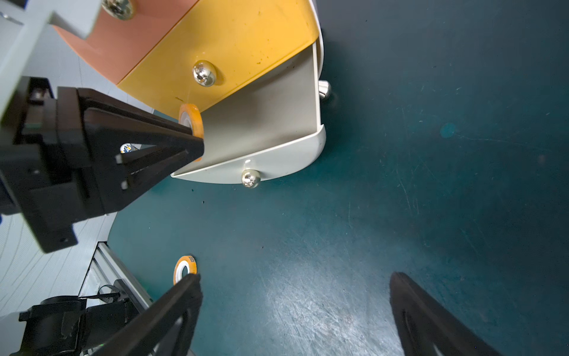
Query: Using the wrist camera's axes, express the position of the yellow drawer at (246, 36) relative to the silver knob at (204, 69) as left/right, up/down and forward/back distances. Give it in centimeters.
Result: Right 4.4cm / up 2.1cm / back 1.5cm.
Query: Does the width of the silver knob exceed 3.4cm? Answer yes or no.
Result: No.
